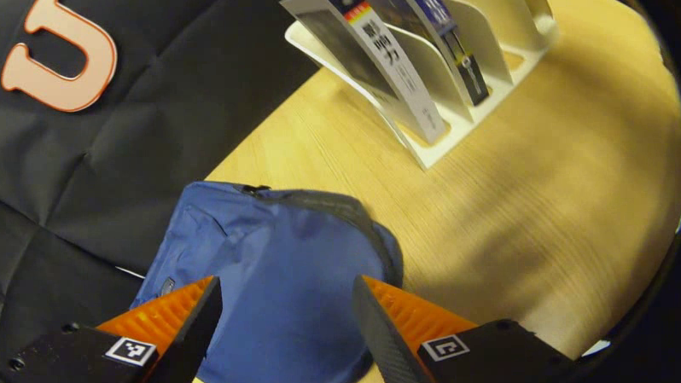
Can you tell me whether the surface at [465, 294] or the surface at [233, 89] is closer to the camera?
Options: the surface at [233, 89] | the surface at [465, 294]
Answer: the surface at [465, 294]
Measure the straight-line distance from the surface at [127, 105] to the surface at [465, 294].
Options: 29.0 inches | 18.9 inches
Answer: 29.0 inches
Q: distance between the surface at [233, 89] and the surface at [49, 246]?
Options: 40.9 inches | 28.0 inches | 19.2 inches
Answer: 28.0 inches
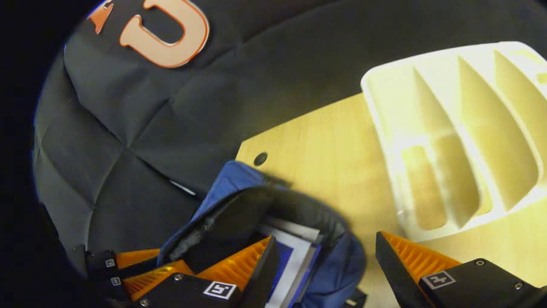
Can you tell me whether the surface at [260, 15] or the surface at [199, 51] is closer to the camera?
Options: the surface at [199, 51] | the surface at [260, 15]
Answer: the surface at [260, 15]
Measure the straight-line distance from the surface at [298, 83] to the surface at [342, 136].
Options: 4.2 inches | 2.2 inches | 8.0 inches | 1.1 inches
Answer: 8.0 inches
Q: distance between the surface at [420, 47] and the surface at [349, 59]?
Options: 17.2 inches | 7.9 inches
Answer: 7.9 inches
